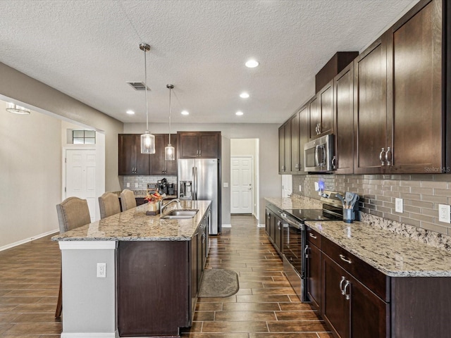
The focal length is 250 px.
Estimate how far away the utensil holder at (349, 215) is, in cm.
252.7
